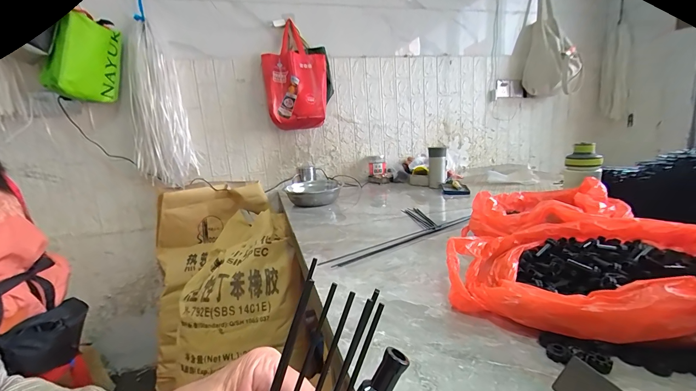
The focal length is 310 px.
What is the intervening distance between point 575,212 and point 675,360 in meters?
0.24

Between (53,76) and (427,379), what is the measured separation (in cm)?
156.4

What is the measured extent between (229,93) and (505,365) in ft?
5.10

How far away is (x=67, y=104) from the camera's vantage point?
1.32 metres

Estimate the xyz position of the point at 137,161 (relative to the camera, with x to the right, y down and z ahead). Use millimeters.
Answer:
(-905, -147, 1345)

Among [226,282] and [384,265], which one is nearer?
[384,265]

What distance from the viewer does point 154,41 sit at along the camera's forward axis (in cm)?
134.8

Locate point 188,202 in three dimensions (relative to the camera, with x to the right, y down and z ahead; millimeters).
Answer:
(-727, 34, 1422)

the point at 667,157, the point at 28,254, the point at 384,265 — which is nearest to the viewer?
the point at 384,265

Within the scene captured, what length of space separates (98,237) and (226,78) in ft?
3.08

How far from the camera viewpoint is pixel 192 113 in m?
1.48

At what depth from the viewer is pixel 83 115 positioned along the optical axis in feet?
4.39

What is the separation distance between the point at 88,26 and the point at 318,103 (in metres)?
0.92

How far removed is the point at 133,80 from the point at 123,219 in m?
0.62

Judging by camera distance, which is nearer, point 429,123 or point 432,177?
point 432,177

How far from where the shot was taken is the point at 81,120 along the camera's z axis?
1.33 metres

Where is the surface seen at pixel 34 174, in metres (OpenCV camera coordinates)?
(-1.335, -0.090, 1.329)

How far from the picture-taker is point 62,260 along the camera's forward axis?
942mm

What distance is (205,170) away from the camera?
1475mm

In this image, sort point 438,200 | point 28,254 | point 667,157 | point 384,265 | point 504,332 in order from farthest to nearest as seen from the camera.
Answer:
point 438,200 > point 28,254 > point 667,157 > point 384,265 > point 504,332

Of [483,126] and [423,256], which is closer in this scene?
[423,256]

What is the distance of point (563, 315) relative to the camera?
337mm

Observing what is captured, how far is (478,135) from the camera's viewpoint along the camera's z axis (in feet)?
6.29
